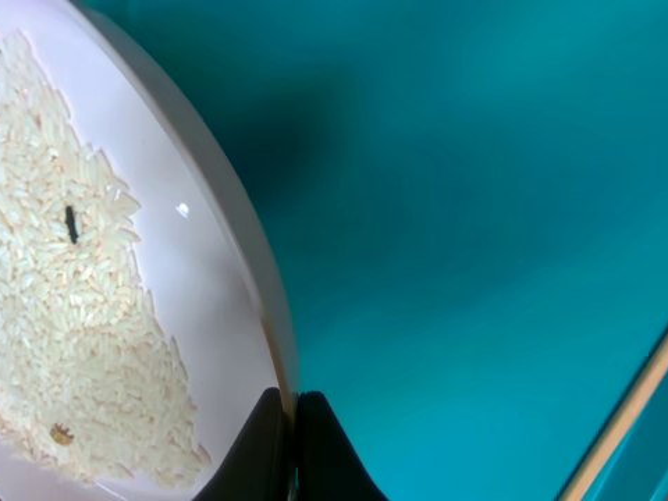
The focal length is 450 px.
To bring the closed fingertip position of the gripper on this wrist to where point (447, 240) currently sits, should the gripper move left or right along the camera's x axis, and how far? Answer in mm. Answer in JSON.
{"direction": "right", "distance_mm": 60}

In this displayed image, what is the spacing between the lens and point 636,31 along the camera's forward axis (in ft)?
0.576

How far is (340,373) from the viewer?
24.2 cm

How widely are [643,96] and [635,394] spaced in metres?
0.130

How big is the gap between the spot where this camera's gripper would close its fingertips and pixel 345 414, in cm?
16.5

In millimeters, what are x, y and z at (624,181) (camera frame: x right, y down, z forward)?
(116, -28, 192)

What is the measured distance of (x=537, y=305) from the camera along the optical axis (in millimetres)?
213

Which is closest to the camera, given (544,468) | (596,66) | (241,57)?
(596,66)

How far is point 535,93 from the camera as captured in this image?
0.187 meters

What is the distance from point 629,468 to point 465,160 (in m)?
0.167

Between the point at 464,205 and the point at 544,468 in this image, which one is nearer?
the point at 464,205

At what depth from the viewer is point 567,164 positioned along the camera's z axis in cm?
19.3

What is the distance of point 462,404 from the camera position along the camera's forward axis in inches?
9.25

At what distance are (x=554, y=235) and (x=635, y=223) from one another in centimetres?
3.0

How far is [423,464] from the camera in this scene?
25.0 cm

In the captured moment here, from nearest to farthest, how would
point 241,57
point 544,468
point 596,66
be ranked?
point 596,66 < point 241,57 < point 544,468

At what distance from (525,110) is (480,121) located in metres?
0.017

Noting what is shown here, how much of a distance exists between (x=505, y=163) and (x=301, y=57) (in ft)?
0.324

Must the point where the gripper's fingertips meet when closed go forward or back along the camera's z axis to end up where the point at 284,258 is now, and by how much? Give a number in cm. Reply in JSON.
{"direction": "forward", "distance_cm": 13.3}

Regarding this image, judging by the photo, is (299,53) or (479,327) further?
(479,327)

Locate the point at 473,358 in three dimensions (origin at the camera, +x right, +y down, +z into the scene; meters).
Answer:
(0.067, 0.052, 0.226)

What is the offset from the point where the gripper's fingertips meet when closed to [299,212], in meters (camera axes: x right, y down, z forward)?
(-0.007, -0.052, 0.124)

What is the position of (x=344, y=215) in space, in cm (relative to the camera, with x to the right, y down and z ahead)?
(0.4, -1.7, 21.6)

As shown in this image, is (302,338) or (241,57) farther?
(302,338)

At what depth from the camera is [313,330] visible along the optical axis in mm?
237

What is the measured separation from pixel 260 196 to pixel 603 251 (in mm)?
153

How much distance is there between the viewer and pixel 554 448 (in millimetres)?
234
